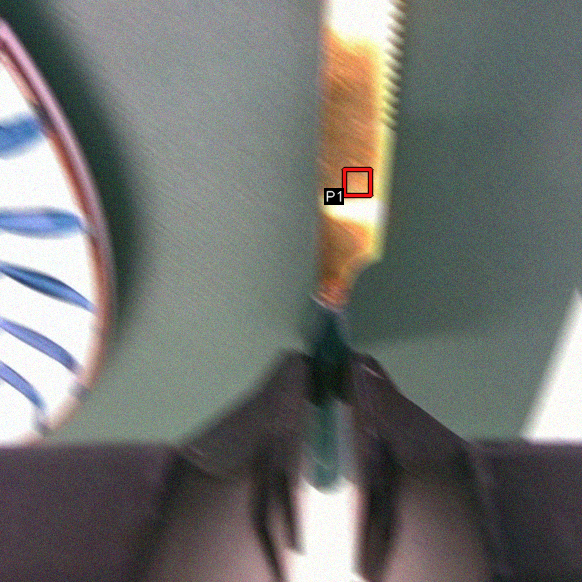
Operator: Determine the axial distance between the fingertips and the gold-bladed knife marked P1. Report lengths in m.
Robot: 0.017
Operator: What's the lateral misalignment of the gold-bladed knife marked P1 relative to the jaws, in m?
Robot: right 0.010
